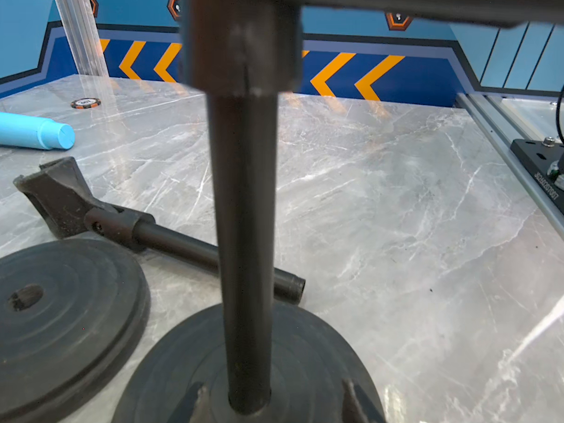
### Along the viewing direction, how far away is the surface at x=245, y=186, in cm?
It's 6.5 cm away.

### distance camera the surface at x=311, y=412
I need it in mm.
115 mm, roughly.

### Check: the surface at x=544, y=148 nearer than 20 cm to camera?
Nope.

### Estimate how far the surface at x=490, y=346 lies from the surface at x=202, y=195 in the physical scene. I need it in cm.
Around 23.2 cm, point to point.

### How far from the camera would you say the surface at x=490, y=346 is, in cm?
Somewhere near 17.2 cm.

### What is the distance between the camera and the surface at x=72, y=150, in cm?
About 34.5 cm.

